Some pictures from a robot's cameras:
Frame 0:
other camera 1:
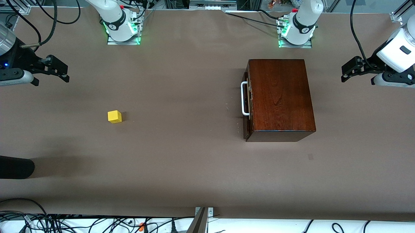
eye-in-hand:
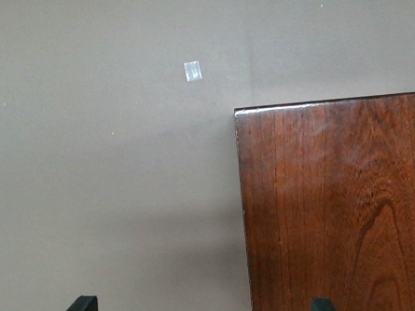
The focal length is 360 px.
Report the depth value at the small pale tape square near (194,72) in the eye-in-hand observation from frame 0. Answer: 588 millimetres
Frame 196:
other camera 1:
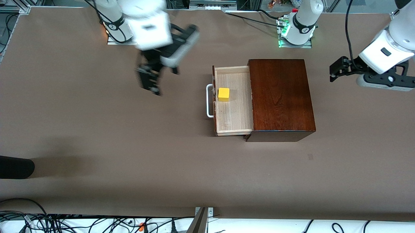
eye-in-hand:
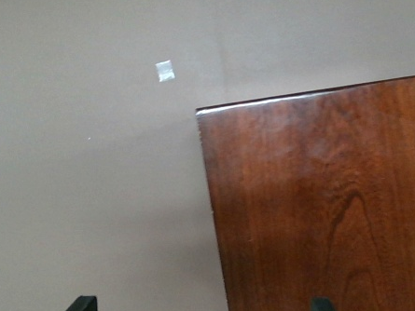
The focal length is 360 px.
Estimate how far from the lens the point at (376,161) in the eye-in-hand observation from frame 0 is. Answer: 378 millimetres
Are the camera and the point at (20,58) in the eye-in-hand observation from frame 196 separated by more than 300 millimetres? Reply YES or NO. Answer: YES
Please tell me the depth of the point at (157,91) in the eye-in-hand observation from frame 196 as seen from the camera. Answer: 591 millimetres
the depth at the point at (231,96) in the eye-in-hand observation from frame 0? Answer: 588 millimetres
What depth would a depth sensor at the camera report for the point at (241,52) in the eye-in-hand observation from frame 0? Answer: 581 millimetres
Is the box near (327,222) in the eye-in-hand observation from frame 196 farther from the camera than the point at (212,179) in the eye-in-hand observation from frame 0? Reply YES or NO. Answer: NO
